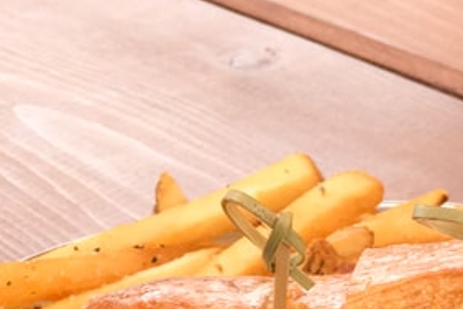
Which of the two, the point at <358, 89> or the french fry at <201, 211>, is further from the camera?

point at <358, 89>

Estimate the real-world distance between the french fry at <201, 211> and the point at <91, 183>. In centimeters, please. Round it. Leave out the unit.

16

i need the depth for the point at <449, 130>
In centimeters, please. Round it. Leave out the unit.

92

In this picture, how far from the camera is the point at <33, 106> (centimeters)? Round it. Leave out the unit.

96

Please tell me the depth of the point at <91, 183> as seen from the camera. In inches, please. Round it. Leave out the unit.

35

